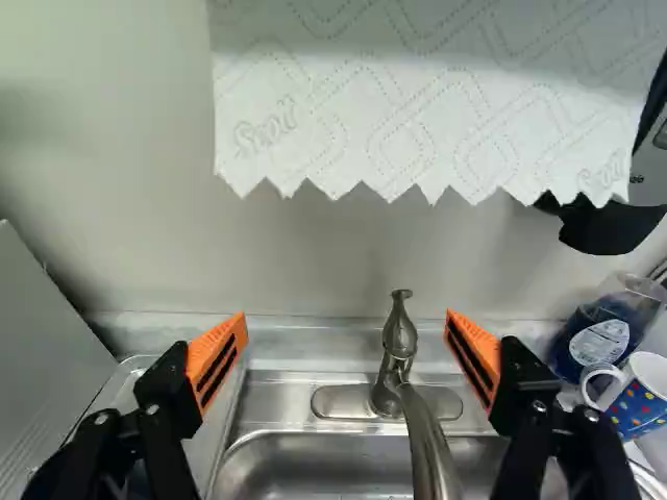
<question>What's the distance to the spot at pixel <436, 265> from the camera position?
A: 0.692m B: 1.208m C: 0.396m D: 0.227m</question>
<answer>C</answer>
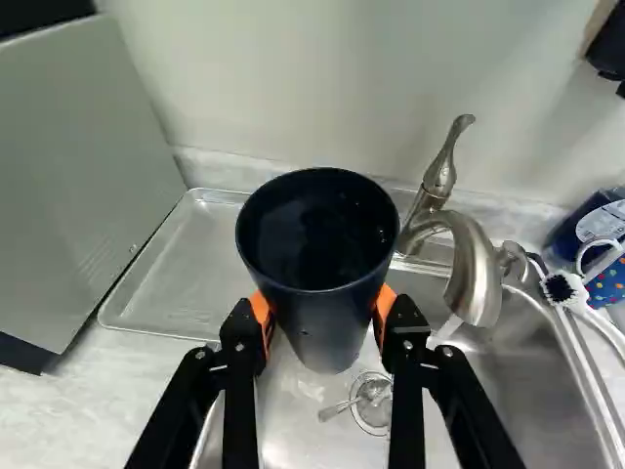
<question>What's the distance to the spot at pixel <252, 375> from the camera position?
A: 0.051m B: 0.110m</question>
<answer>B</answer>
